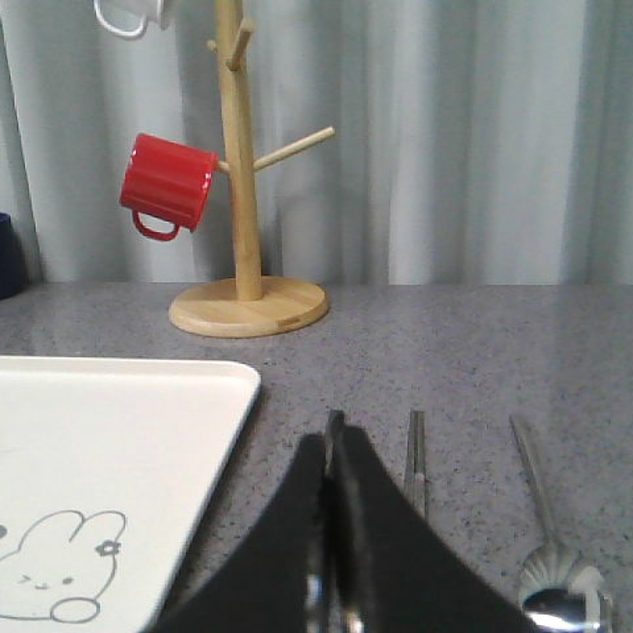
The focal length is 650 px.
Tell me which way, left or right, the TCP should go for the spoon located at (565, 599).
The spoon located at (565, 599)? right.
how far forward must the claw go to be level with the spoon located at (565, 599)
About 0.110 m along the axis.
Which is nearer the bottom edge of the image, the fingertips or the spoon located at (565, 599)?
The spoon located at (565, 599) is closer to the bottom edge than the fingertips.
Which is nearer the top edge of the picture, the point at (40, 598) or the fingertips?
The fingertips are closer to the top edge than the point at (40, 598).
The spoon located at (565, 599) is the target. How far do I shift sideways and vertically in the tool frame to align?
Go 0.095 m right and 0.137 m down.
